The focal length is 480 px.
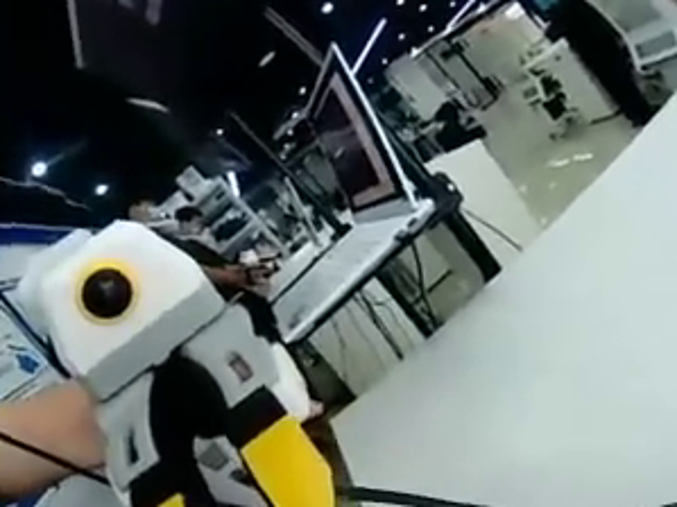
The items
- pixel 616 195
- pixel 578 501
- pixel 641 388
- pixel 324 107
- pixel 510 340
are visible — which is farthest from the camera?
pixel 324 107

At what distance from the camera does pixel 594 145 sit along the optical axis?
136.32 inches

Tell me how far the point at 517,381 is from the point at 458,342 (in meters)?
0.157

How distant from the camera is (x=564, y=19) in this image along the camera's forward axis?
2.972 m

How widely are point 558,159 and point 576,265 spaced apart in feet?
12.553

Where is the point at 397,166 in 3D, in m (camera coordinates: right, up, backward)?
(0.078, 0.115, -0.617)

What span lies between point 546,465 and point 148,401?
10.94 inches

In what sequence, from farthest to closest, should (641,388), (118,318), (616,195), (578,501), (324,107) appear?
(324,107) > (616,195) > (641,388) > (578,501) > (118,318)

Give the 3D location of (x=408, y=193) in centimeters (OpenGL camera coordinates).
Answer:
(9.1, 8.0, -61.6)

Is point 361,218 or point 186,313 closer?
point 186,313

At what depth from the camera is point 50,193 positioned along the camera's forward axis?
389.4 centimetres

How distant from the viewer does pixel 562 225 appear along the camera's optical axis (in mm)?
648

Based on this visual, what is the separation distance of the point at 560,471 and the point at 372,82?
17.919 ft

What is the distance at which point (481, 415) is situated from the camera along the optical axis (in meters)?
0.413

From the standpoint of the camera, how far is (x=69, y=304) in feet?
0.583

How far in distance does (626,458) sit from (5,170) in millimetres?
4168

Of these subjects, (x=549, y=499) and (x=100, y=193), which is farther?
(x=100, y=193)

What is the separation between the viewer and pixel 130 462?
0.512ft

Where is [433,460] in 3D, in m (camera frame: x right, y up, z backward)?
(0.092, -0.183, -0.401)

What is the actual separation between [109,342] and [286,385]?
0.083 m

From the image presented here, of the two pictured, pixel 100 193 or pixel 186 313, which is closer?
pixel 186 313

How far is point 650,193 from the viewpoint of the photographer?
0.526 meters

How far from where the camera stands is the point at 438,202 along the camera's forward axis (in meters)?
0.682
